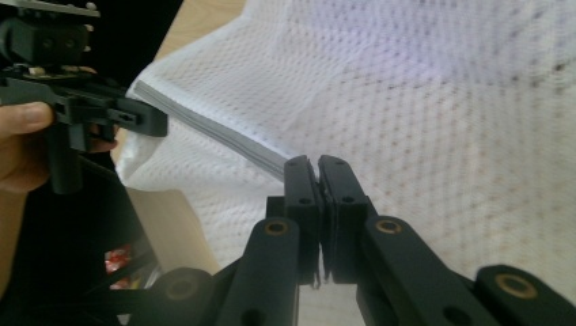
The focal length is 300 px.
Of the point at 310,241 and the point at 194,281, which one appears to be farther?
the point at 310,241

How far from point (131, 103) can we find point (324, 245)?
0.15 m

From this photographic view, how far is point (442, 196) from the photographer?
0.15 metres

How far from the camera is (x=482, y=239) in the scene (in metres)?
0.14

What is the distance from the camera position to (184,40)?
1.358 feet

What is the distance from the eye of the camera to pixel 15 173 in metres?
0.21

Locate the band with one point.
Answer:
[209,128]

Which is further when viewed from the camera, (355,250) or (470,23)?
(470,23)

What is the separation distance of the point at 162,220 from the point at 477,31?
325 millimetres

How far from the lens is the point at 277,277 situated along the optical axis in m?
0.05

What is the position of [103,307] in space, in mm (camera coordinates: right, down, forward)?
(-789, 624, 1259)

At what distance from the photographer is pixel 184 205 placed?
309mm

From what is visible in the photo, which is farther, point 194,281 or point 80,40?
point 80,40

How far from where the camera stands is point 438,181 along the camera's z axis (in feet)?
0.50

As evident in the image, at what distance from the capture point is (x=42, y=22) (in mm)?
176

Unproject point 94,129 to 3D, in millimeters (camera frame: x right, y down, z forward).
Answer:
(-137, -23, 209)

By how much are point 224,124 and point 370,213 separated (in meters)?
0.11

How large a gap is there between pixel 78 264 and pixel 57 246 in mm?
139
